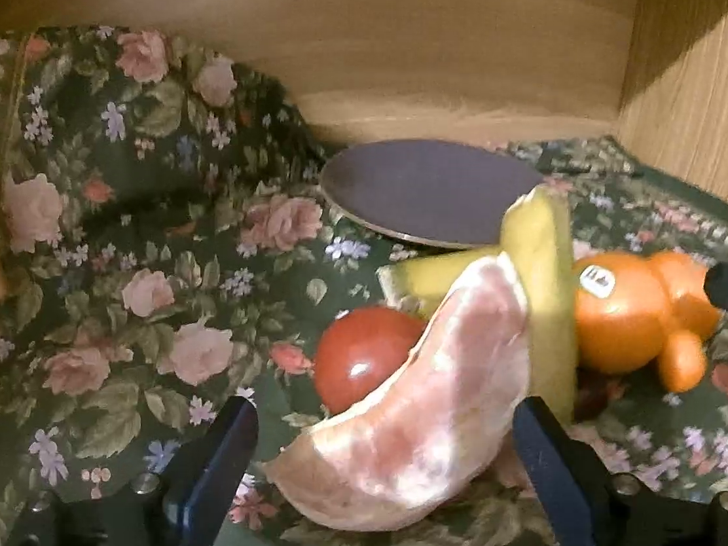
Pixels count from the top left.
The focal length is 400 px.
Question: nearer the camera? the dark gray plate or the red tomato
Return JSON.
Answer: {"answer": "red tomato"}

